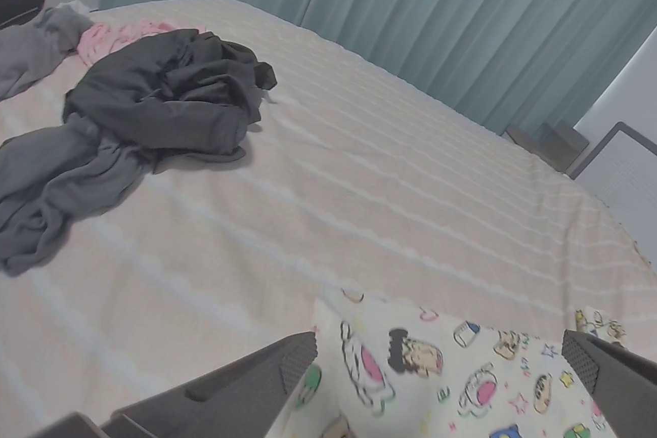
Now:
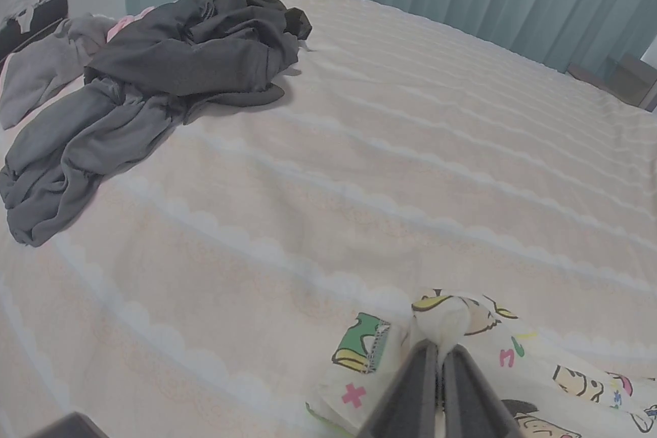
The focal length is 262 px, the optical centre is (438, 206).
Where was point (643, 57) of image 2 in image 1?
[576, 126]
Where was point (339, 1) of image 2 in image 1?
[304, 39]
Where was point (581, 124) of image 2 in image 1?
[506, 193]
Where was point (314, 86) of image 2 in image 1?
[272, 148]
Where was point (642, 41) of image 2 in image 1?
[577, 111]
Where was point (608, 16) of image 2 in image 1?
[550, 87]
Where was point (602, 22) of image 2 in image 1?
[543, 91]
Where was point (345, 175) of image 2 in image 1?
[296, 248]
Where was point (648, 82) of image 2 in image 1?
[577, 149]
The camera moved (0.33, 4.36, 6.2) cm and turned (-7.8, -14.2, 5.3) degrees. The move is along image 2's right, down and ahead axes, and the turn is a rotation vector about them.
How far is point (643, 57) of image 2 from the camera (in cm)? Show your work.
Match in image 1: (576, 126)
Lens distortion: too large to triangulate
Depth by eye ≈ 111.2 cm
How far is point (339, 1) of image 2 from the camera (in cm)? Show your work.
Match in image 1: (304, 39)
Lens distortion: too large to triangulate
Depth by eye ≈ 73.0 cm
